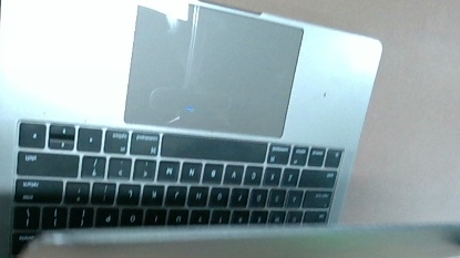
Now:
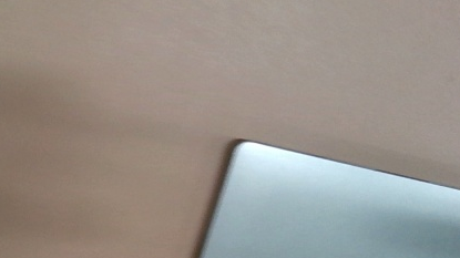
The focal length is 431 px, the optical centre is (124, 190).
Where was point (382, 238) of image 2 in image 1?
[224, 90]
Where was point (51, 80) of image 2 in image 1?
out of view
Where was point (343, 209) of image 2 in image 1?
[168, 54]
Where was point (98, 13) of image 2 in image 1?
out of view
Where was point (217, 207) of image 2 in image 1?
[2, 60]
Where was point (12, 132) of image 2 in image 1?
out of view
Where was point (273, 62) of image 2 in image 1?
out of view
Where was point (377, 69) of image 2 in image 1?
out of view
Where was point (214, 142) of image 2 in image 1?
out of view
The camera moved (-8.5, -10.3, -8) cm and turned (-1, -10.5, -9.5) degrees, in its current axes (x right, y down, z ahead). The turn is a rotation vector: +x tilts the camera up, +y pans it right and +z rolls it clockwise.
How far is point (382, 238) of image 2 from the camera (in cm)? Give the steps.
Match in image 1: (224, 90)
Lens distortion: small
With the camera's turn undone = (224, 90) rotated by (1, 10.5, 9.5) degrees = (330, 101)
Parallax in y = 101 - 238 = -137 px
Pixels from centre = 101 - 190 = -89 px
Depth = (focal length * move down - pixels from centre * move ahead) / parallax = (431 * (-10.3) - (-89) * (-8)) / (-137) = (-4439.3 - 712) / (-137) = -5151.3 / (-137) = 37.6 cm
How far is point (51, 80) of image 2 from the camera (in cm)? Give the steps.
Match in image 1: out of view, so can't triangulate
Estimated depth: about 30.1 cm
